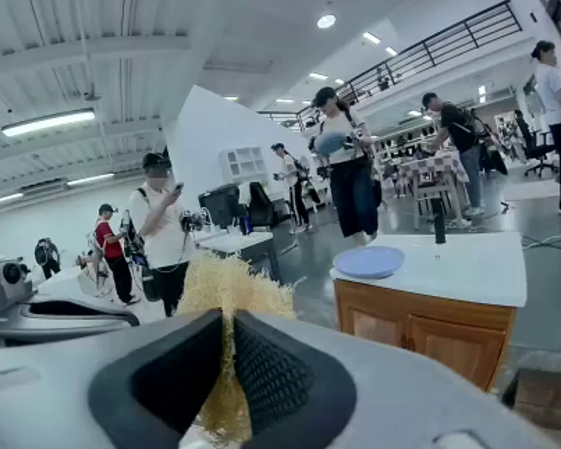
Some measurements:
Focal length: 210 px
1. Identify whichever of the plate seen at (368, 262) and pixel (384, 110) lies farther from the camera. Answer N/A if you can't see it.
Pixel (384, 110)
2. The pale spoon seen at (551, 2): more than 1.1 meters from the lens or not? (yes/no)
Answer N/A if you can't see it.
N/A
3. Can you tell me whether pixel (142, 116) or the sponge is closer to the camera? Answer N/A if you can't see it.
The sponge
4. Give me the direct distance from pixel (215, 106) to pixel (167, 66).
Roughly 1.94 meters
5. Compute the depth of pixel (208, 141) in camera coordinates.
Roughly 3.44 meters
